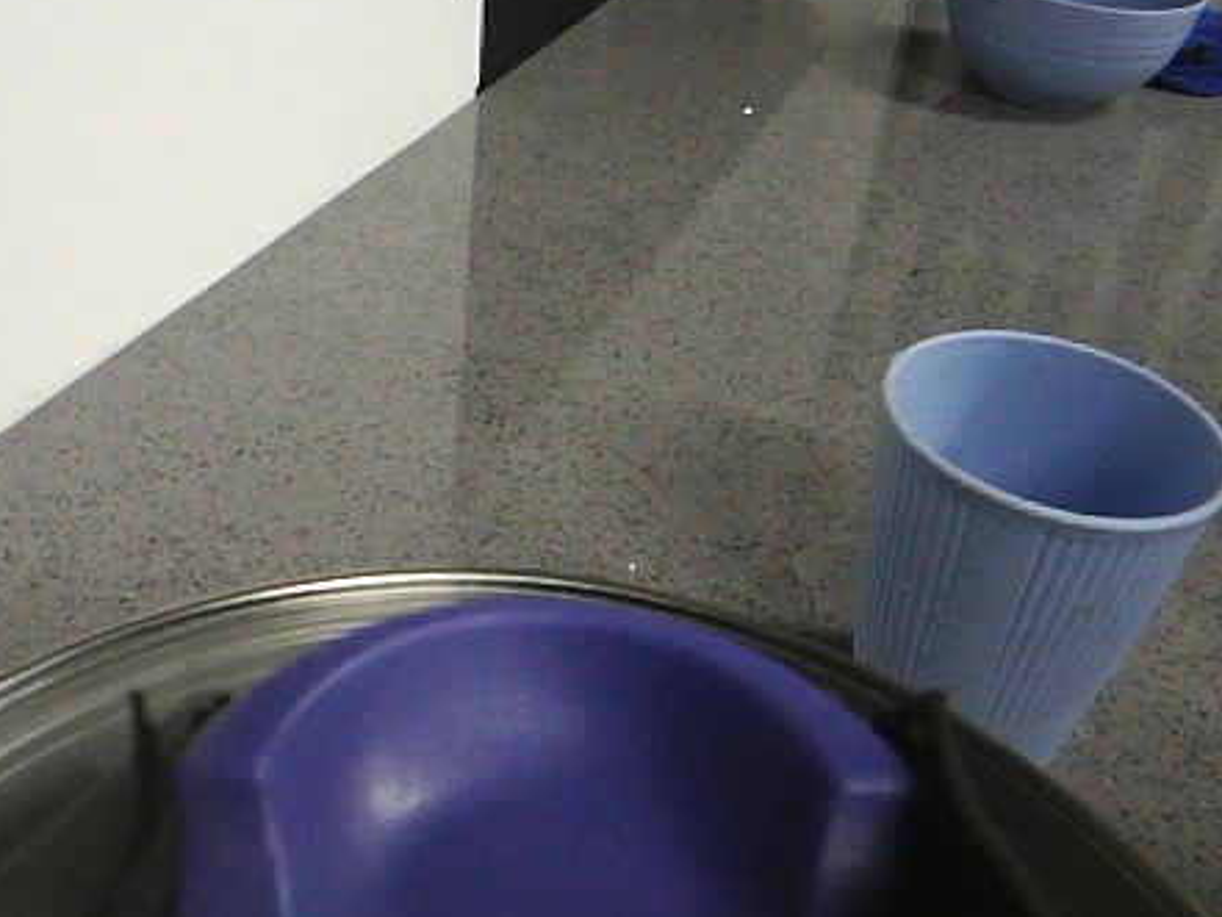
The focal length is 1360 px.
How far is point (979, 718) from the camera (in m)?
0.352
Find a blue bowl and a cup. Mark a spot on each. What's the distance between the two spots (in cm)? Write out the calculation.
Blue bowl: pixel (1065, 23), depth ≈ 72.1 cm
Cup: pixel (1051, 480), depth ≈ 36.8 cm
Gap in the image plane ≈ 25.9 cm
Depth gap = 72.1 − 36.8 = 35.3 cm
Total distance = √(gap in the image plane² + depth gap²) = √(25.9² + 35.3²) = 43.8 cm
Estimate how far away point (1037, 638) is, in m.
0.327
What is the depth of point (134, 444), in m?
0.455
